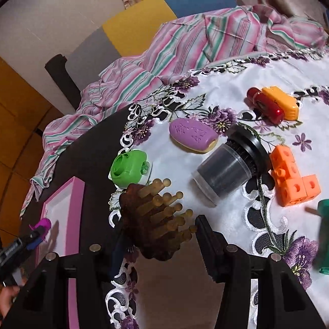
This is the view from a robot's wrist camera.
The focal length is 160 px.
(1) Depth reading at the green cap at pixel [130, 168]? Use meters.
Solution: 0.190
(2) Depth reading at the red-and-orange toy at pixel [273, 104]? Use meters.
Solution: 0.161
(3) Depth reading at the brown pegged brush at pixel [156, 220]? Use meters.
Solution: 0.095
